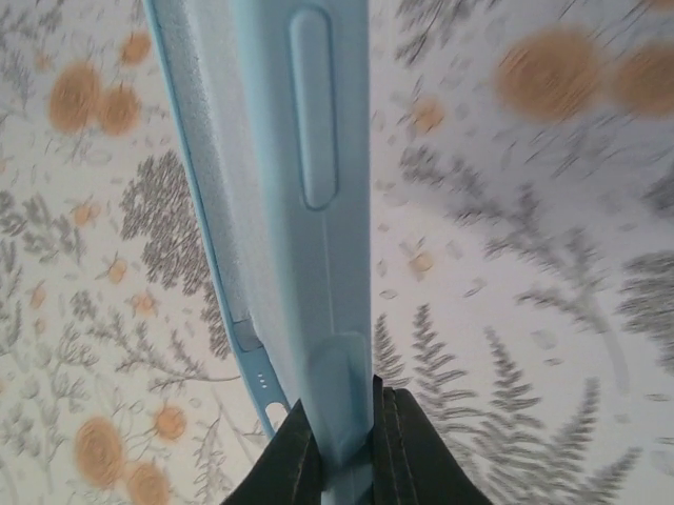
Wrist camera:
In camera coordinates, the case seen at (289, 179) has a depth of 2.3 inches.
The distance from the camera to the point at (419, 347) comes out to 7.8 inches.
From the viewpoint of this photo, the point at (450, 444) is 7.5 inches away.
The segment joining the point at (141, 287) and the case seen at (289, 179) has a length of 9.1 inches.
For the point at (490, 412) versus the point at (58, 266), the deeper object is the point at (58, 266).
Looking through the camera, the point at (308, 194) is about 2.3 inches away.
